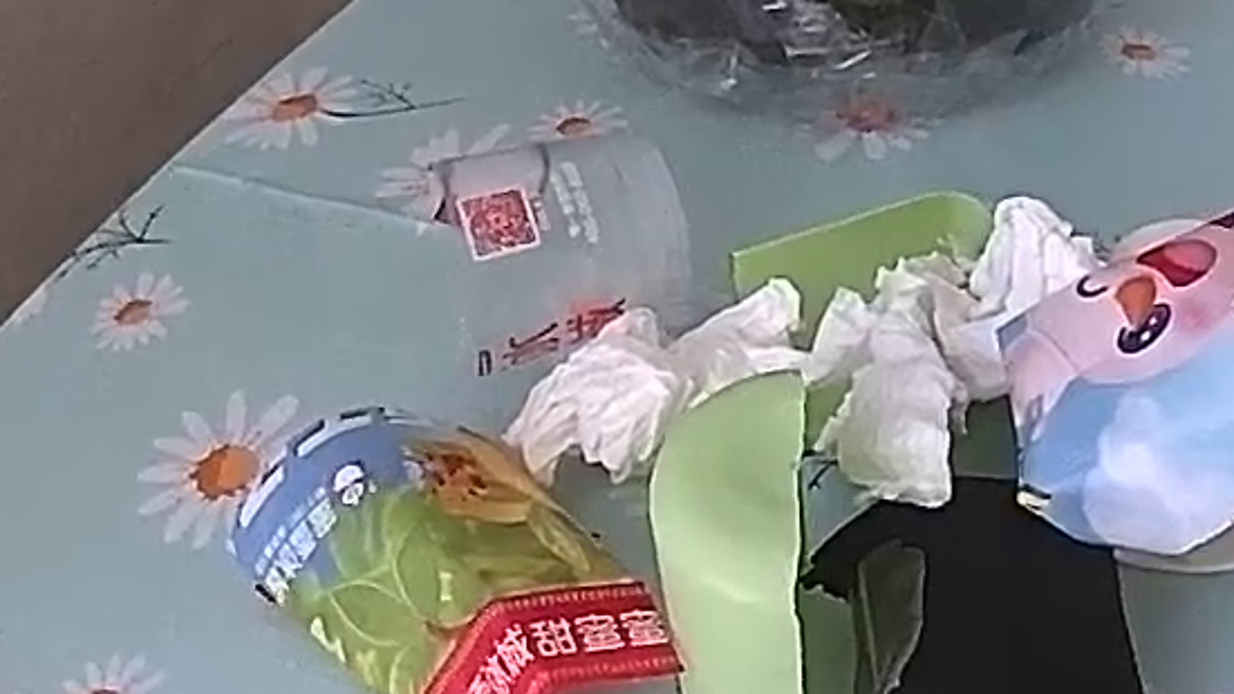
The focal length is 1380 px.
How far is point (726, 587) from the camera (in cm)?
28.8
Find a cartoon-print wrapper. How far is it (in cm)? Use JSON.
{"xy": [399, 540], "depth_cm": 33.5}
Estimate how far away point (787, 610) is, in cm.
28.5
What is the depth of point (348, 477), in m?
0.350
